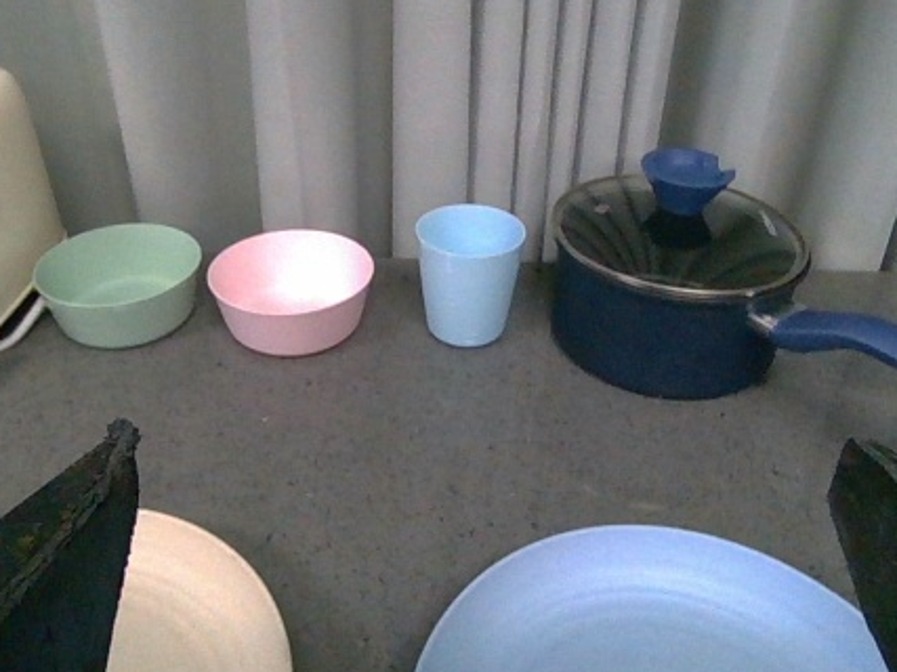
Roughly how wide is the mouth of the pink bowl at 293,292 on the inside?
Approximately 11 centimeters.
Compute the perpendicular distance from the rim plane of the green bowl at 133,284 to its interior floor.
Approximately 4 centimeters.
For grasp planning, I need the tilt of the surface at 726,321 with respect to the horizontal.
Approximately 88 deg.
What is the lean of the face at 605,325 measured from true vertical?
Approximately 3 deg.
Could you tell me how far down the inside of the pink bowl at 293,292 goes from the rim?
Approximately 4 centimeters.
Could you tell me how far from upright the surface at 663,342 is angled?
Approximately 3 deg.
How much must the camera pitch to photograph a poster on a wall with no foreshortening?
Approximately 36 deg.
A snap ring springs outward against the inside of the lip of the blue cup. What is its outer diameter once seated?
Approximately 7 centimeters.
